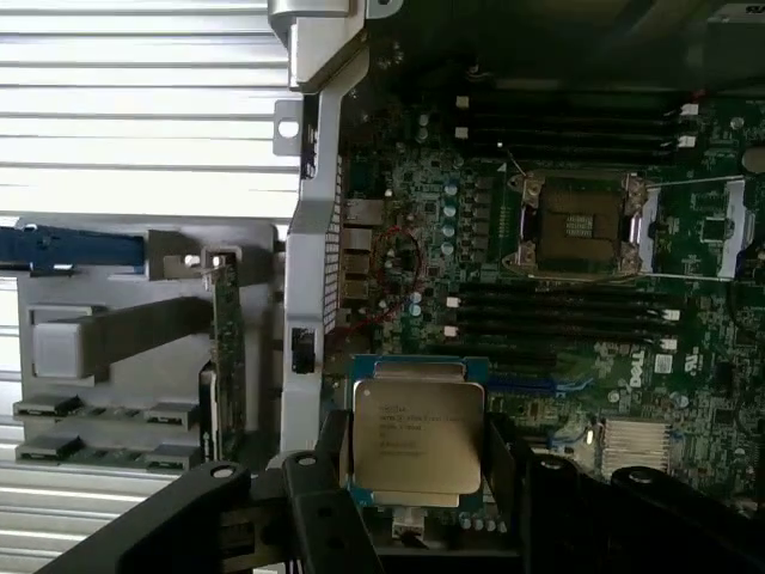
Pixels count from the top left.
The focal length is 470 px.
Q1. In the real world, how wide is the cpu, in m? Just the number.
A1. 0.038

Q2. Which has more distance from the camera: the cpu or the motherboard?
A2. motherboard

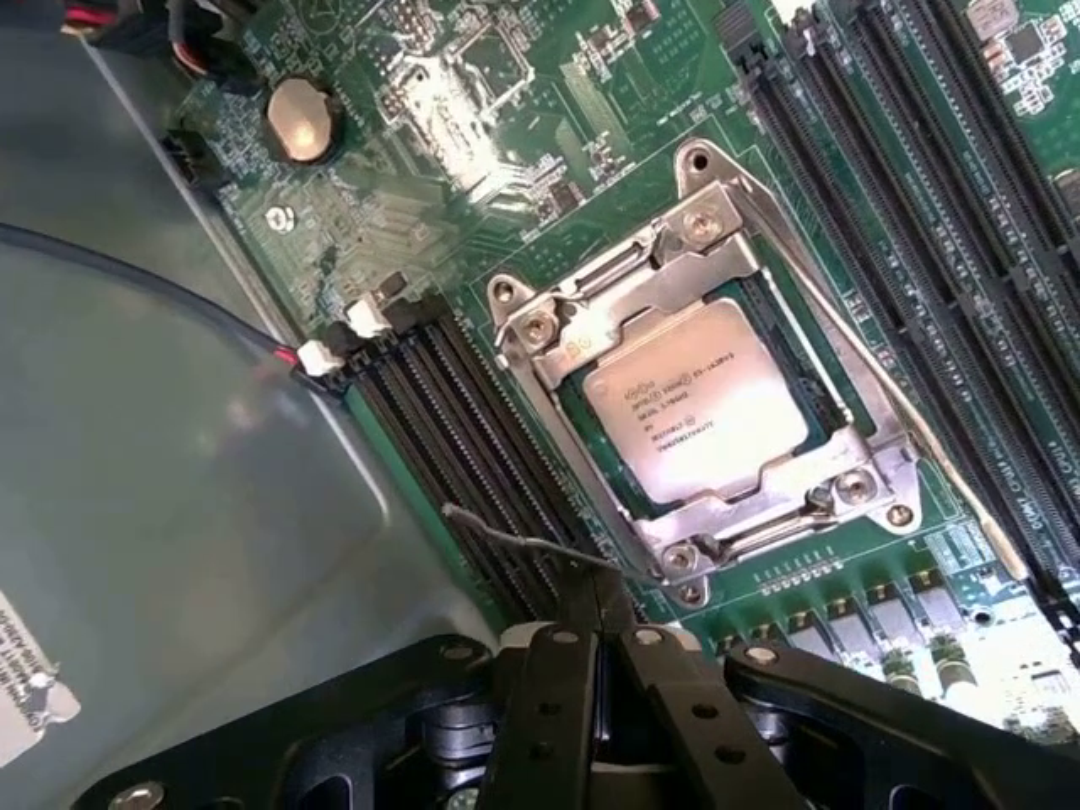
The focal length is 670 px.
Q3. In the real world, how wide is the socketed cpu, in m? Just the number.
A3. 0.044

